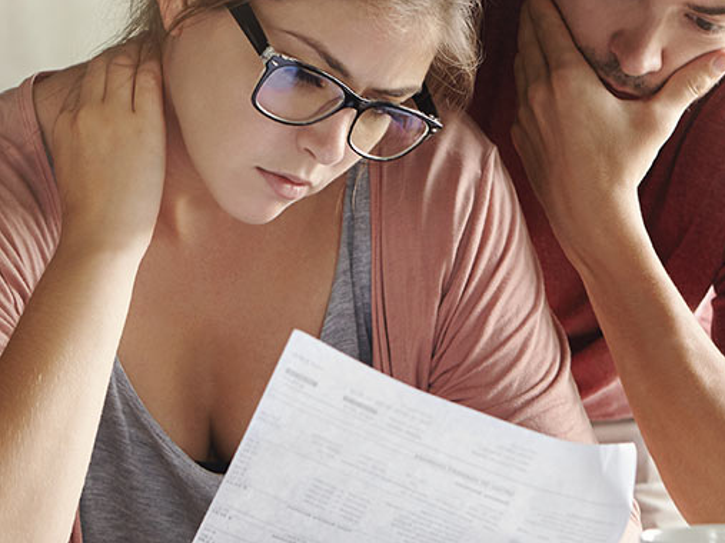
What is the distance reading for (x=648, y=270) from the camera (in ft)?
4.36

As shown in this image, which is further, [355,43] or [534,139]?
[534,139]

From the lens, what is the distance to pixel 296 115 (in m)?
1.15

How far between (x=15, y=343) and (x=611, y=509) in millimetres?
403

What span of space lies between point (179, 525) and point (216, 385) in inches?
4.4

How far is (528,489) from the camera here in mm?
1079

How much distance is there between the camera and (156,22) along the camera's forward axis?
127cm

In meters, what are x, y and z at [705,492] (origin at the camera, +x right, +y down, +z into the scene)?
(0.26, 0.17, 1.30)

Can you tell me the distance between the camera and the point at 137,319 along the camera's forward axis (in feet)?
4.23

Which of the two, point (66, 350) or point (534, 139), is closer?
point (66, 350)

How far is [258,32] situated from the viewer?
3.75 ft

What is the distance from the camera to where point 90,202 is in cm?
115

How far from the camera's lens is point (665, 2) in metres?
1.27

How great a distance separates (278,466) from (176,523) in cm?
20

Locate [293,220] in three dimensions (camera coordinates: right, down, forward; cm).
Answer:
(-5, -4, 132)

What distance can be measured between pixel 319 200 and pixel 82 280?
10.3 inches

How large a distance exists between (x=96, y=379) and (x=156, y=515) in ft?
0.58

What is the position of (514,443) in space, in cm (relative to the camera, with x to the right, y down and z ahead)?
(10, 11, 108)

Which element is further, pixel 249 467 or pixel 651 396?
pixel 651 396

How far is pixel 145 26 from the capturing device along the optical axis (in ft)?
4.25

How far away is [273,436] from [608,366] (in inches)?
21.2
